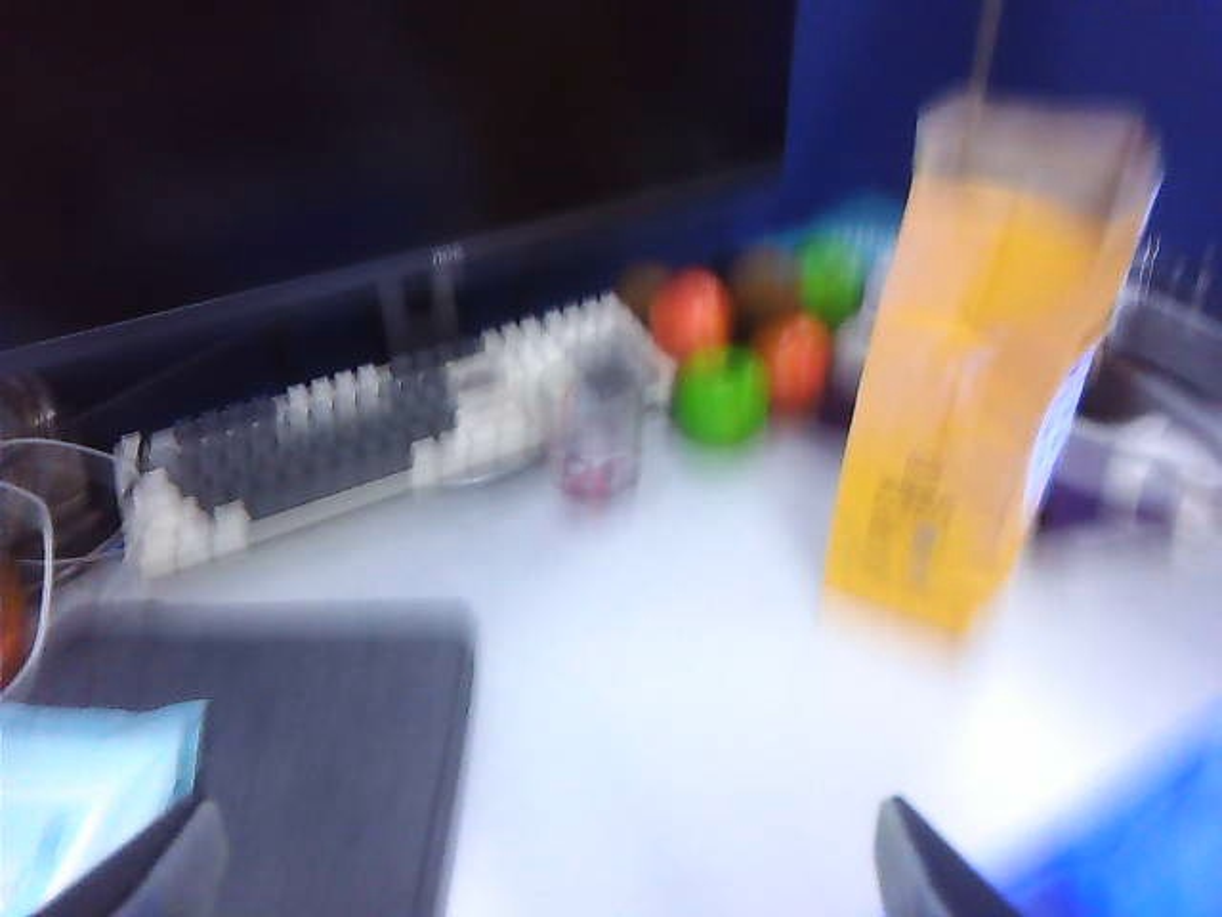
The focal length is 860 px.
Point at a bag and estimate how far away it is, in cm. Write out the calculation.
Location: (974, 423)
Opposite edges: (929, 639), (1048, 110)
Apparent size = sqrt((1048 - 929)^2 + (639 - 110)^2) = 542 px
Physical size ≈ 32.4 cm
Distance = focal length * physical size / apparent size = 860 * 32.4 / 542 = 51.4 cm
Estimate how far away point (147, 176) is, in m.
0.505
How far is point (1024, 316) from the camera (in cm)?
42.4
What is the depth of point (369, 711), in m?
0.500
